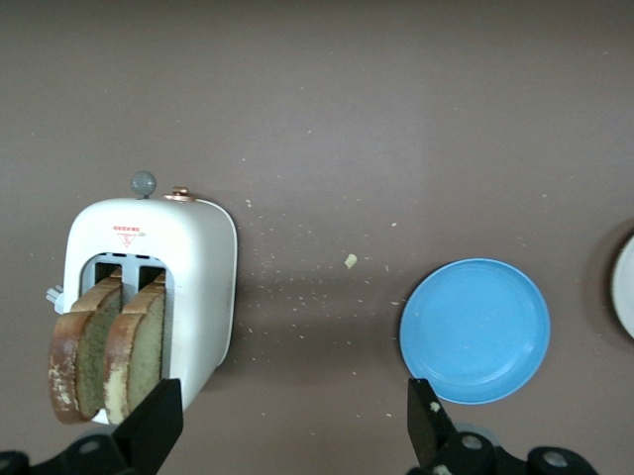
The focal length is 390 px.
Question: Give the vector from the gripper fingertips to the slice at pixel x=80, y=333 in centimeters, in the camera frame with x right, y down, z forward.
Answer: [-17.7, 1.0, 13.3]

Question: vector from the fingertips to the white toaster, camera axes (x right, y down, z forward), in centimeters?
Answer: [-11.7, -6.8, 19.0]

